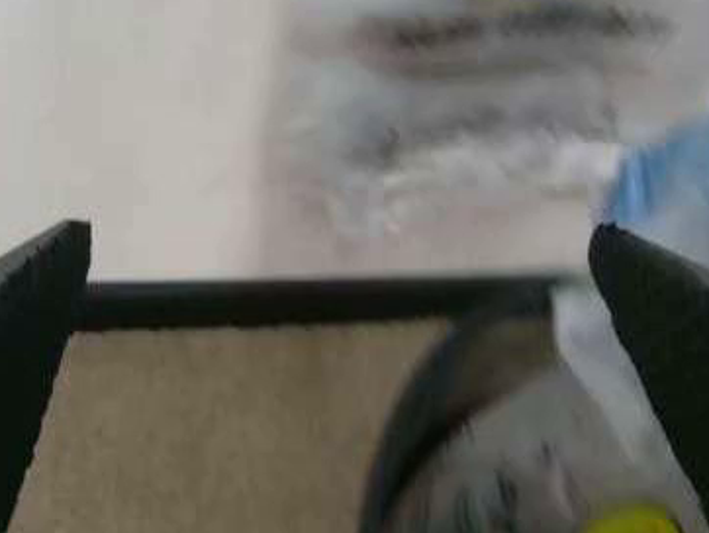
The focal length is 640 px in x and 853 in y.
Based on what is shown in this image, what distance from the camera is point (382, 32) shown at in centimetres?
42.1

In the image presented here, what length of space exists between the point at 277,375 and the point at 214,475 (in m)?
0.104

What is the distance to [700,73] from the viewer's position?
51.7 centimetres

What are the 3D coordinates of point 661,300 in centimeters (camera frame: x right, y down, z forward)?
(4.9, 0.4, 10.8)

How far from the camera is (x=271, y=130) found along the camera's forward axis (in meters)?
0.424

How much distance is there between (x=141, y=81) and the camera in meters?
0.471

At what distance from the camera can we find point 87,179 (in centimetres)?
51.1

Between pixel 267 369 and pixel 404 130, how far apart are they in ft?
0.856

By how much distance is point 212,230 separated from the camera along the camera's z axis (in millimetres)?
578

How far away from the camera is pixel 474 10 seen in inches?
17.35

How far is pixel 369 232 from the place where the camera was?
1.564 ft

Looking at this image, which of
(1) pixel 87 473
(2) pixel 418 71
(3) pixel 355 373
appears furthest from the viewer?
(3) pixel 355 373

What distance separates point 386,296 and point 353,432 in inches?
4.75

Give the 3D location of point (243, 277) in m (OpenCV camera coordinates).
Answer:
(-0.110, 0.008, 0.625)

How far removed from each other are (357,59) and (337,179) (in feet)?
0.221

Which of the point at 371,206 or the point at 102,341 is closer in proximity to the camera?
the point at 371,206

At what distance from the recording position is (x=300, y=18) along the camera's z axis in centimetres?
39.2

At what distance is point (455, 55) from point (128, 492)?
38.6cm

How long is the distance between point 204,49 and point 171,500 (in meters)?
0.294

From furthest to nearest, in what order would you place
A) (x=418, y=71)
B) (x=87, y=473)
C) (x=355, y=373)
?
(x=355, y=373)
(x=87, y=473)
(x=418, y=71)

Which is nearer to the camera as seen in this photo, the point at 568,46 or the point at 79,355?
the point at 568,46

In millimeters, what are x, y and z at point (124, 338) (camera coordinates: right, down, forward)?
(-232, 54, 622)

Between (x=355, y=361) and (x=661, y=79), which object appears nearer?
(x=661, y=79)
